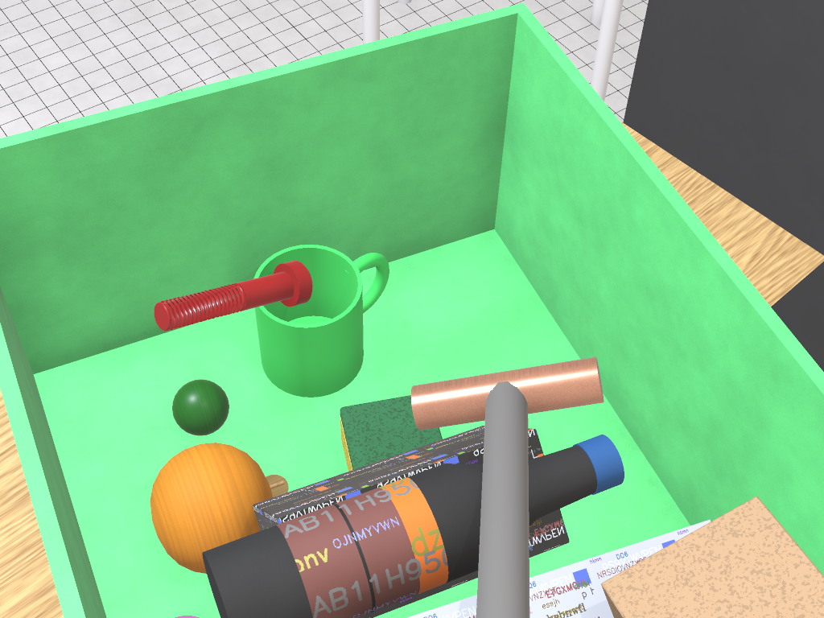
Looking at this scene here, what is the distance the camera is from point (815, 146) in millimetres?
1117

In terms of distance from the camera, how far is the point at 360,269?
870mm

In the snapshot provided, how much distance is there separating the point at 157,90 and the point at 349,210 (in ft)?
4.522

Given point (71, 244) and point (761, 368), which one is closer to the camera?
point (761, 368)

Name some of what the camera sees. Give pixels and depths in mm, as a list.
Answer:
- mug (323, 344): 836 mm
- hammer (505, 461): 631 mm

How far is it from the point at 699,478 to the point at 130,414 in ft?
1.321

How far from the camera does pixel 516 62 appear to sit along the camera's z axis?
0.854 m

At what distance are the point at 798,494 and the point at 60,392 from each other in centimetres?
51.9

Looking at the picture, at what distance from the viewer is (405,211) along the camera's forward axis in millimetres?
930

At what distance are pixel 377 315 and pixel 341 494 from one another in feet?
0.909

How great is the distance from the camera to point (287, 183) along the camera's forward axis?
85.4 cm

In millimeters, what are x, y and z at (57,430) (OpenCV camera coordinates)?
(-254, 87, 859)

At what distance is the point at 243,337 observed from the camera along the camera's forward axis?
3.005ft

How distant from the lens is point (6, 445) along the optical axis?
85.3cm

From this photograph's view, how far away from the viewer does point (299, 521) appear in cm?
62.3

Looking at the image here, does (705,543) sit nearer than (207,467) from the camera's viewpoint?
Yes

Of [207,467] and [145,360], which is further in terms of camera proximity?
[145,360]

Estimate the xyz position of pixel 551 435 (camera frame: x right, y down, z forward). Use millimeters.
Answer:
(101, 91, 865)
